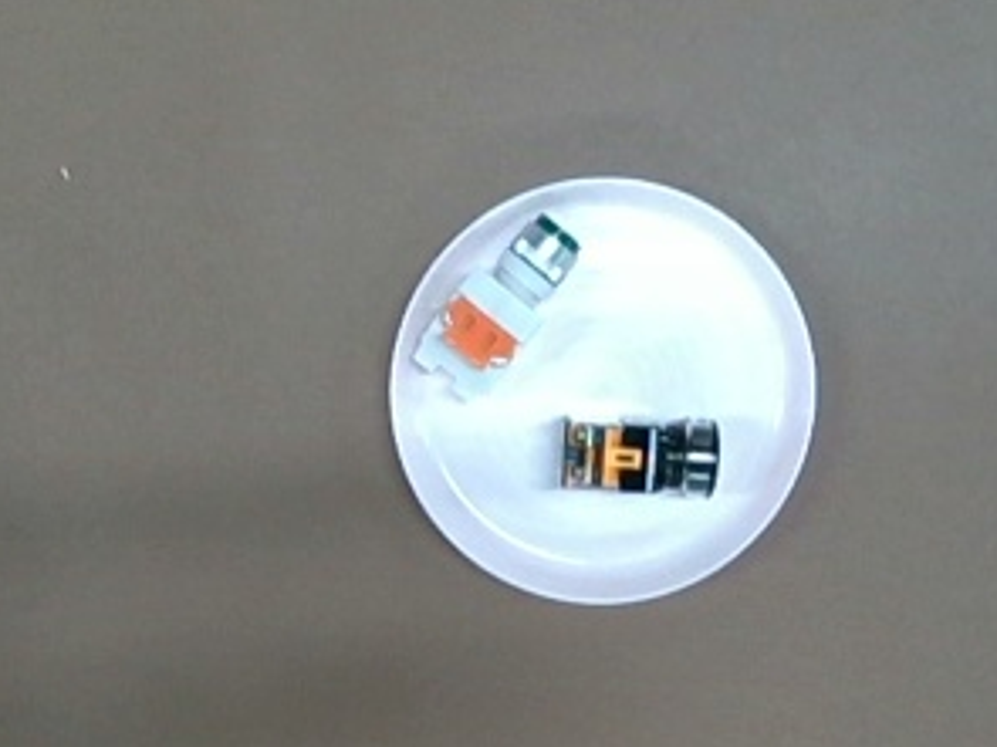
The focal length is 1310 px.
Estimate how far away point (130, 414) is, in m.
0.59
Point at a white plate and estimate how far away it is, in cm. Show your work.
Position in the image: (674, 322)
Edge pixels: (601, 180), (601, 603)
Size in the image = 603 - 180 = 423 px
Actual size ≈ 18.4 cm
Distance = focal length × actual size / size in the image = 1310 × 18.4 / 423 = 57.0 cm
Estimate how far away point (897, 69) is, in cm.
55.8
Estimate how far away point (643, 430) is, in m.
0.56
